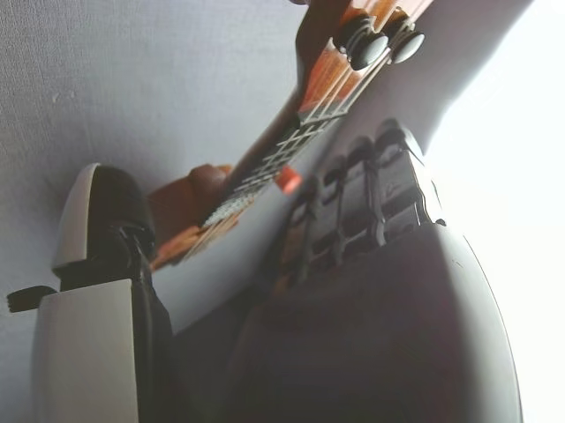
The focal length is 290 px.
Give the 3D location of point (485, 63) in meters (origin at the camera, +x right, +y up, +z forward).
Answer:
(0.199, 0.166, 0.300)

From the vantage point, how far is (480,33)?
0.285 m

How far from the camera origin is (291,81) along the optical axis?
0.877 ft

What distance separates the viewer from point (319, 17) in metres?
0.069

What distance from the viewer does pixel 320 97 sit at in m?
0.090

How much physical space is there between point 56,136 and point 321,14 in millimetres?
166

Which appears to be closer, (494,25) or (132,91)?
(132,91)

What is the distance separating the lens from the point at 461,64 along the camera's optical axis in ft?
1.011

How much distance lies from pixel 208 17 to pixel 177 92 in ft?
0.166

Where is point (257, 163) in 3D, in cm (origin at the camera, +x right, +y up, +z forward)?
(-1.7, 2.3, 11.9)

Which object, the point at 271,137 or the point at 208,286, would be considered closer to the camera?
the point at 271,137

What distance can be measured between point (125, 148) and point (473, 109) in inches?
14.28

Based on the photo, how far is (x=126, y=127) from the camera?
184mm

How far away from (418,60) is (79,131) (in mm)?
332

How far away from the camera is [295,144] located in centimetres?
11.3

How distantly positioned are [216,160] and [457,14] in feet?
0.928

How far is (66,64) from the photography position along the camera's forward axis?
0.450 feet

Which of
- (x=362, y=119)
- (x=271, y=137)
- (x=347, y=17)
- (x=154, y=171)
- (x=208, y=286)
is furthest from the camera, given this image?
(x=208, y=286)

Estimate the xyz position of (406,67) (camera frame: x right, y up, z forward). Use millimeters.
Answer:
(124, 176, 330)

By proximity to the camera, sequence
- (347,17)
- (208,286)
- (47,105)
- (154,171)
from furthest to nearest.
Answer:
(208,286) → (154,171) → (47,105) → (347,17)

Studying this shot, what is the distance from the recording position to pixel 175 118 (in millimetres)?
206

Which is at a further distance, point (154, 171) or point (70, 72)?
point (154, 171)

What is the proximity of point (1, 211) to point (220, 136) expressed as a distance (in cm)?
15.4
